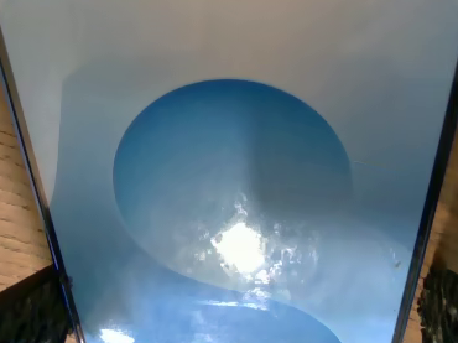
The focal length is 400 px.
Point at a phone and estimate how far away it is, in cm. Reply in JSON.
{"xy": [235, 58], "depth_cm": 6.3}
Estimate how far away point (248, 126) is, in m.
0.068
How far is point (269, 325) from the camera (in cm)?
8.8
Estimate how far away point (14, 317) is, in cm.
7.3
